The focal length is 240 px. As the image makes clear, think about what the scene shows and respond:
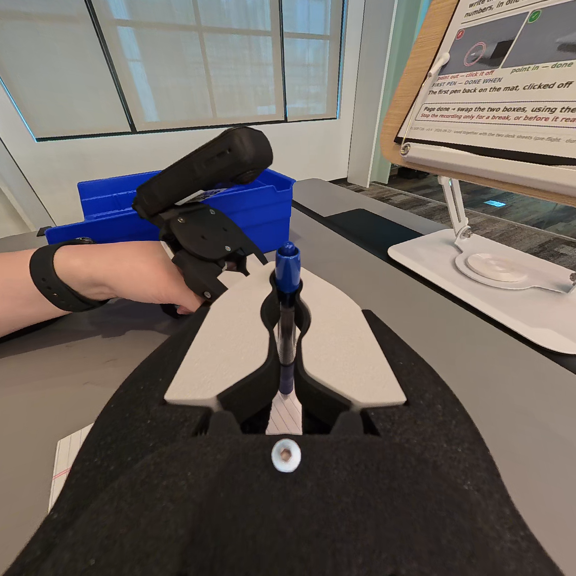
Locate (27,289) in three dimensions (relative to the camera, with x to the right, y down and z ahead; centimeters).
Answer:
(-22.2, 0.2, 20.6)

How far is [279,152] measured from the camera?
285.4cm

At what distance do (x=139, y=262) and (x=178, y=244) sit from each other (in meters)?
0.041

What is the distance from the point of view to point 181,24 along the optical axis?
2010 mm

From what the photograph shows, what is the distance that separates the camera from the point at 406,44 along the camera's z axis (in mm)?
2583

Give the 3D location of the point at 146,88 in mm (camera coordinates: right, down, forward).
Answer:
(-1231, -1734, 2103)

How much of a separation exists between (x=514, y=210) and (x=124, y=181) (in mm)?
3273

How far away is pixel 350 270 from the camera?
1.104 feet

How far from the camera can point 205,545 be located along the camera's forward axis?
0.038 meters

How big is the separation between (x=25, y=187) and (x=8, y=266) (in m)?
2.642

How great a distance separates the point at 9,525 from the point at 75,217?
289.7 cm

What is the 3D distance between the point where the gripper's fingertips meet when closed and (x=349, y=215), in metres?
0.398

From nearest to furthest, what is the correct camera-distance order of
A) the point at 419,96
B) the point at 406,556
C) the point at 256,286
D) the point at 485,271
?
the point at 406,556 → the point at 256,286 → the point at 419,96 → the point at 485,271

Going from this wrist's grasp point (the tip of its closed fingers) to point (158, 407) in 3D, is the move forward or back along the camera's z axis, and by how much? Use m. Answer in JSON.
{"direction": "back", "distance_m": 0.082}

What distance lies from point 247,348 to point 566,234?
2954 mm

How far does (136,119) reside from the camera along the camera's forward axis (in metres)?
2.164

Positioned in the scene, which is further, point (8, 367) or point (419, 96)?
point (419, 96)

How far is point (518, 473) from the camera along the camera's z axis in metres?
0.150

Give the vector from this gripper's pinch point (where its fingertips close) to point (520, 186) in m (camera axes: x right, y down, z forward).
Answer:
(0.186, -0.071, 0.050)

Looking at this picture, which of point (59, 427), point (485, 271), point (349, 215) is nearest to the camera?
point (59, 427)

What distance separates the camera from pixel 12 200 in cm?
171.9

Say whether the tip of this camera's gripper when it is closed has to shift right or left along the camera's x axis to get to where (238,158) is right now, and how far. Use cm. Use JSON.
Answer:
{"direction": "left", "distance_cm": 3.1}

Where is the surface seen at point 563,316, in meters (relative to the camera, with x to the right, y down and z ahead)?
(0.281, 0.029, 0.246)

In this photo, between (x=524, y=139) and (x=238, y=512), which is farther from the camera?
(x=524, y=139)

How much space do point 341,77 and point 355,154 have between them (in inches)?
32.40

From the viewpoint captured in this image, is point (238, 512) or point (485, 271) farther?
point (485, 271)

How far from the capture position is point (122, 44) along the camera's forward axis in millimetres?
1911
